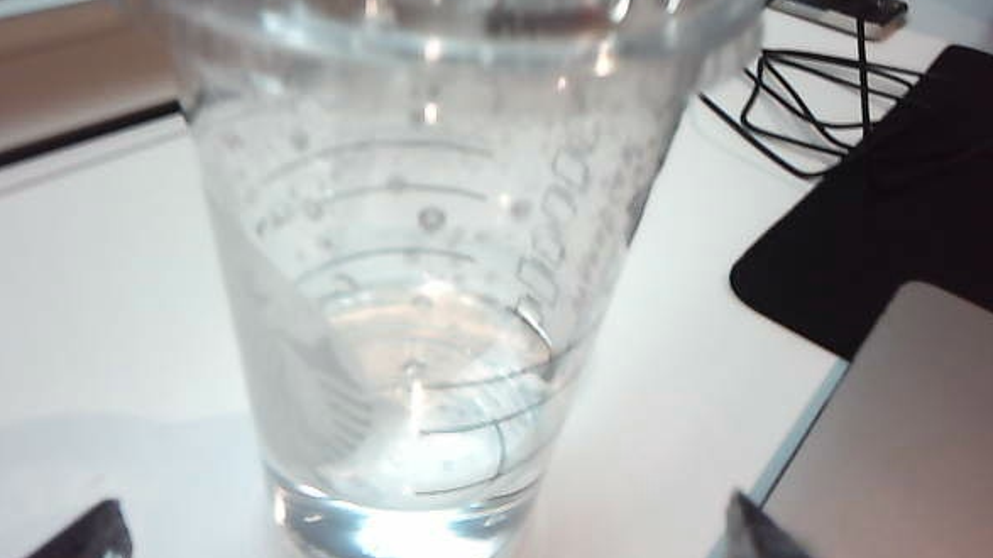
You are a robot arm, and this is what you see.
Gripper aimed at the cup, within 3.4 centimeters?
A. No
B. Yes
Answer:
B
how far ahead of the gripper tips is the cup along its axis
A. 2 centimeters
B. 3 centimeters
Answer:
B
